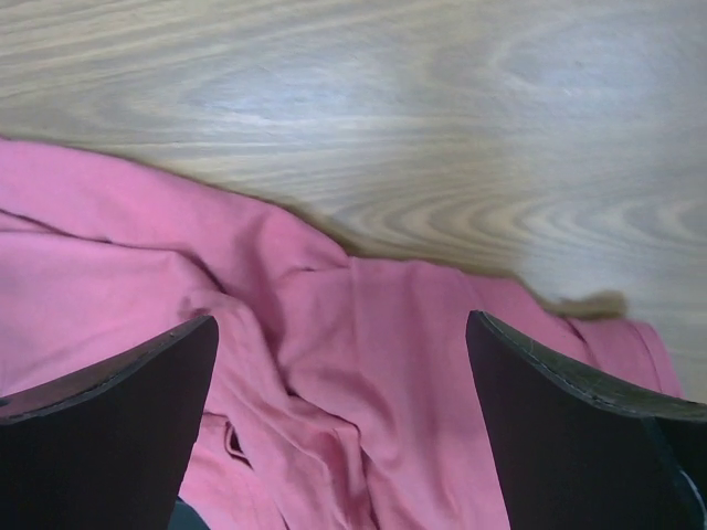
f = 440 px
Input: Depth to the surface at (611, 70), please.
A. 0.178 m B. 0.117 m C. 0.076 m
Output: A. 0.178 m
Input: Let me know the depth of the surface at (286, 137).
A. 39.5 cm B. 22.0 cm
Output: B. 22.0 cm
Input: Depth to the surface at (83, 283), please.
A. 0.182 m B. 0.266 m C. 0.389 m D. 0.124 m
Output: B. 0.266 m
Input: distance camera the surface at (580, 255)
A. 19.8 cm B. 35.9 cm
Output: A. 19.8 cm
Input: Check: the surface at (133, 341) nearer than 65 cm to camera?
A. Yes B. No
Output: A. Yes
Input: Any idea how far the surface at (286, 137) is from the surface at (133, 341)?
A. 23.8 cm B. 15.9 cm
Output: B. 15.9 cm
